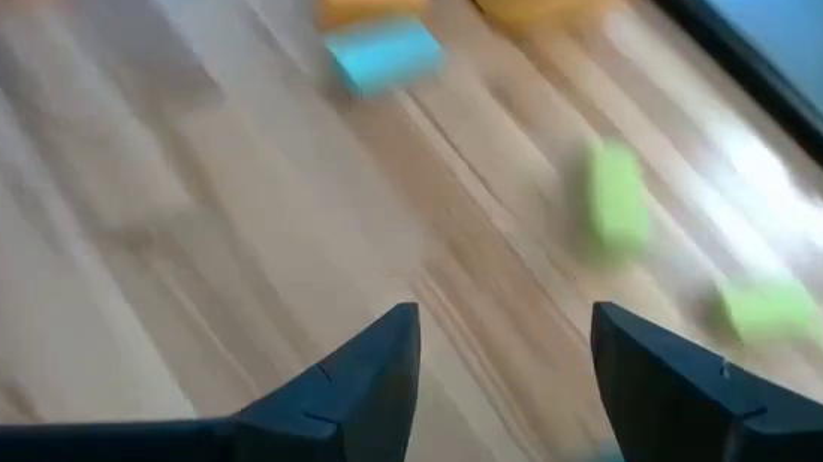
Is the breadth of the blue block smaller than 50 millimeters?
Yep.
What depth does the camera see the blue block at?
279 millimeters.
